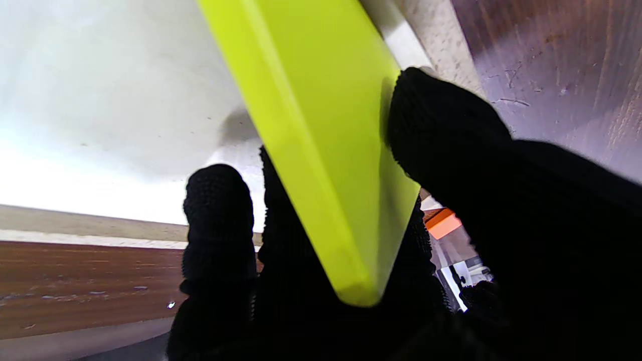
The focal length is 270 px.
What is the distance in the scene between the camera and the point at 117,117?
0.228ft

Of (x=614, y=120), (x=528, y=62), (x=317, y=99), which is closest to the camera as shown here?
(x=317, y=99)

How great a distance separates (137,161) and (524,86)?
0.15 metres

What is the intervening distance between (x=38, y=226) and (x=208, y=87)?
0.293 feet

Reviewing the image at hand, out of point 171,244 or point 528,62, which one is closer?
point 528,62

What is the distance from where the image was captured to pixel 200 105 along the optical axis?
0.241 ft

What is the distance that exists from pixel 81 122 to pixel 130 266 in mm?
136

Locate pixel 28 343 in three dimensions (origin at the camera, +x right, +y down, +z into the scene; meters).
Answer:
(-0.296, 0.163, 0.264)

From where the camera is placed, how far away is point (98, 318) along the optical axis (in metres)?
0.26

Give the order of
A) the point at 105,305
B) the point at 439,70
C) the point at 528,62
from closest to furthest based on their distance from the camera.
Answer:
the point at 439,70 → the point at 528,62 → the point at 105,305

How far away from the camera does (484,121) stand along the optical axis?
0.204 feet

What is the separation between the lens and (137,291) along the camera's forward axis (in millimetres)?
218

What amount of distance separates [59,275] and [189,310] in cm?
12.8

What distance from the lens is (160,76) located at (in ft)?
0.21

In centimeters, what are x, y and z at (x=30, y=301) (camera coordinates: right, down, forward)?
(-19.8, 8.2, 17.8)

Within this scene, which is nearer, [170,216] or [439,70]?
[439,70]

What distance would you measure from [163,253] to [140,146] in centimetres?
10.8

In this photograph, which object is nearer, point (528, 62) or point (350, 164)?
point (350, 164)

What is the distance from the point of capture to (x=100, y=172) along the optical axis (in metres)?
0.09

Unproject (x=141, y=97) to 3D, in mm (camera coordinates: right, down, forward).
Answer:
(-46, -20, 66)

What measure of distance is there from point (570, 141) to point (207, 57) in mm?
226

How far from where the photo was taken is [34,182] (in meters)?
0.08

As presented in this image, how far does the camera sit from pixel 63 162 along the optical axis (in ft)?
0.26
